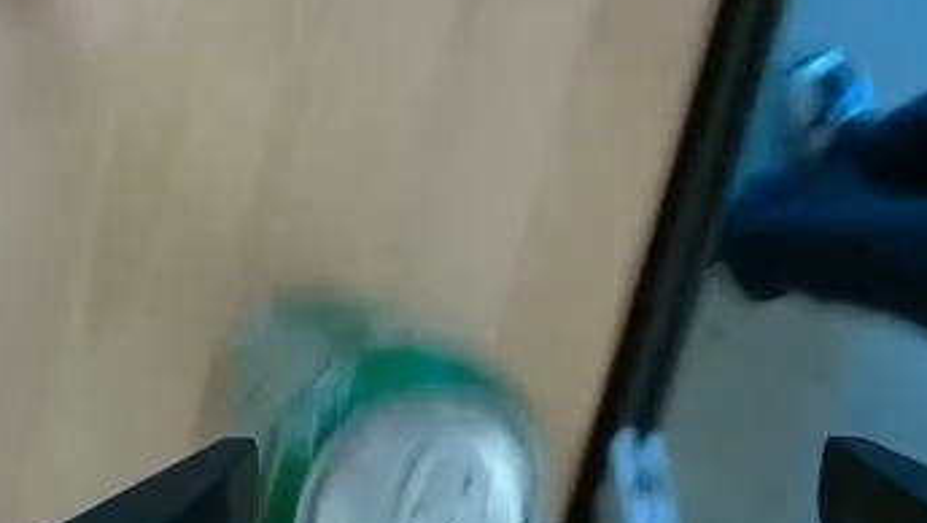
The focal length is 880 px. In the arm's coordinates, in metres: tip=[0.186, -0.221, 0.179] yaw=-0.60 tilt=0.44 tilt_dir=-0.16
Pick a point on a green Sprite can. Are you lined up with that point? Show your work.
Green Sprite can: pixel (392, 424)
Going straight down, the gripper lands at: (253, 293)
Offset right in the picture ≈ 0.007 m
Offset up in the picture ≈ -0.014 m
Picture right, in the arm's axes = (cos(yaw), sin(yaw)) = (cos(-0.60), sin(-0.60)) = (0.825, -0.565)
Picture up, in the arm's axes = (-sin(yaw), cos(yaw)) = (0.565, 0.825)
Move = offset right * picture right + offset up * picture up = 0.007 * (0.825, -0.565) + (-0.014) * (0.565, 0.825) = (-0.002, -0.016) m
Target = tip + move = (0.186, -0.221) + (-0.002, -0.016) = (0.184, -0.237) m
Distance to move = sqrt((-0.002)^2 + (-0.016)^2) = 0.016 m
Lined up (within 0.02 m)? 0.016 < 0.02, so yes
